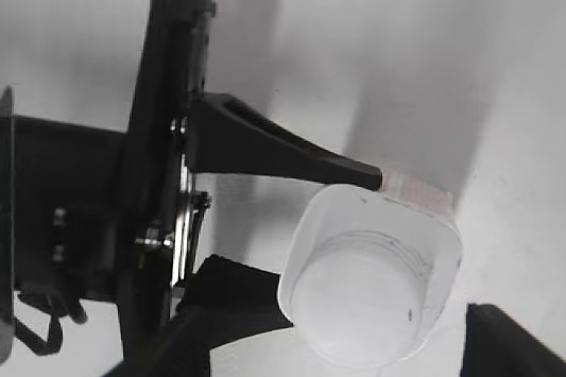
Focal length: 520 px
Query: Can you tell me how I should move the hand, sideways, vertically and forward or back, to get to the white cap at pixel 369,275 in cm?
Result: Right: 1.0 centimetres, then up: 0.1 centimetres, then forward: 3.1 centimetres
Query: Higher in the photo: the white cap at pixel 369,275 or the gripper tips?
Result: The white cap at pixel 369,275
